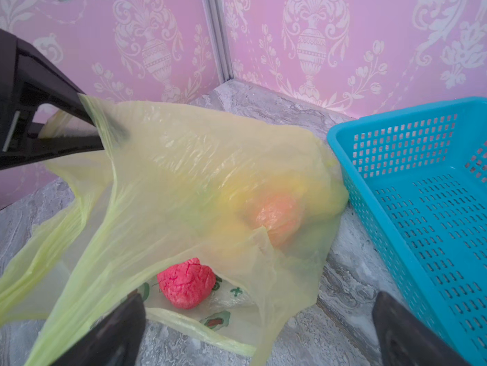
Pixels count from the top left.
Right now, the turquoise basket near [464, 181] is 0.437 metres from the gripper tips.
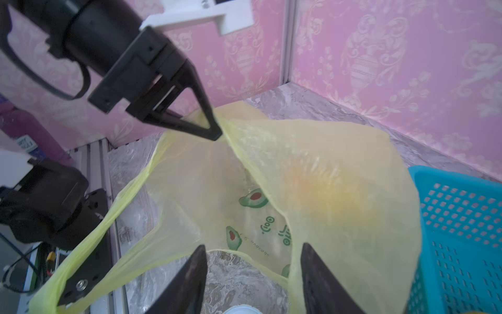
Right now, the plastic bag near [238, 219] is 0.257 metres from the gripper tips.
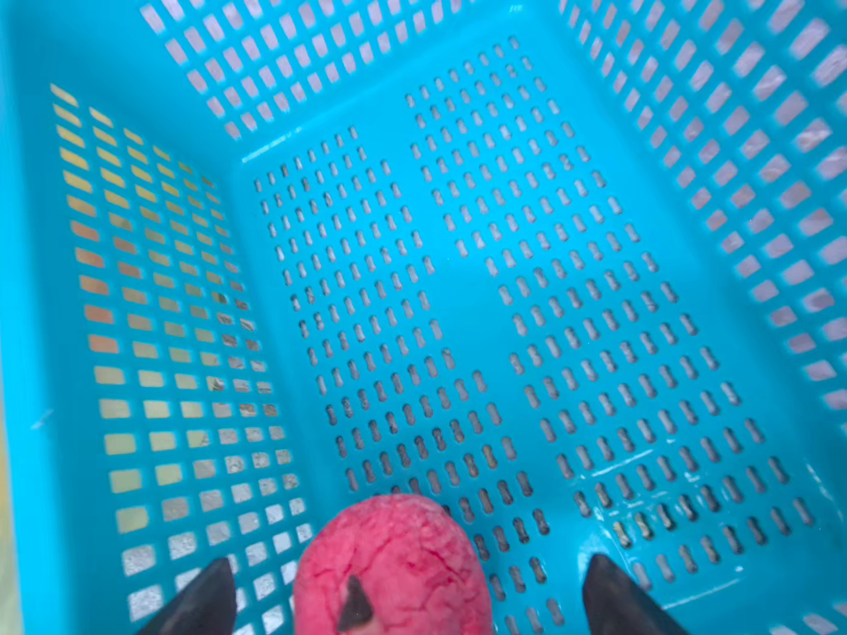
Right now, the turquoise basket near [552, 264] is 0.147 metres from the gripper tips.
